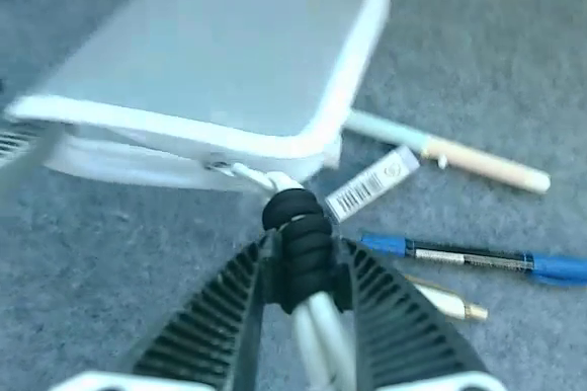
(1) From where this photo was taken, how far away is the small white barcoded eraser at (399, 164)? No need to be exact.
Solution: Looks like 27 centimeters.
